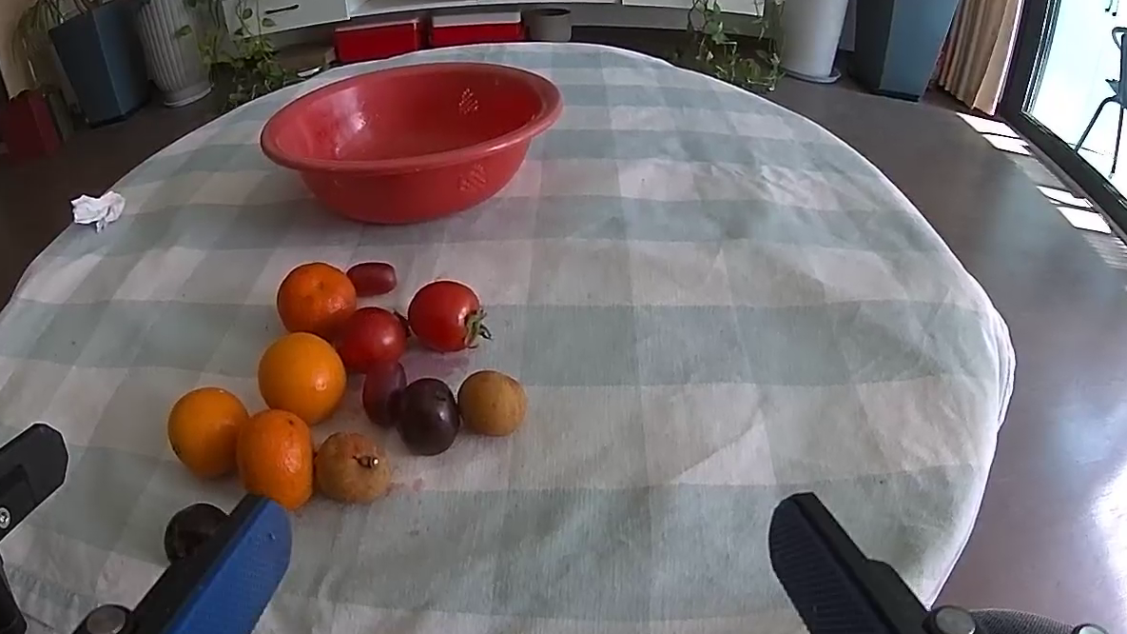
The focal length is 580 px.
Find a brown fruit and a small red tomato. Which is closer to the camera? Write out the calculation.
Brown fruit: at (491, 403), depth ≈ 22.6 cm
Small red tomato: at (443, 312), depth ≈ 25.9 cm
Depths: 22.6 < 25.9
Answer: brown fruit
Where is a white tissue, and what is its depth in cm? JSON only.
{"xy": [89, 209], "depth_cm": 36.7}
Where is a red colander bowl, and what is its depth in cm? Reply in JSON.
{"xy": [412, 115], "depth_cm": 43.0}
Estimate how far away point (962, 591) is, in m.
0.620
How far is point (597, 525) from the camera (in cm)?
20.3
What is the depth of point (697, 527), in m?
0.200
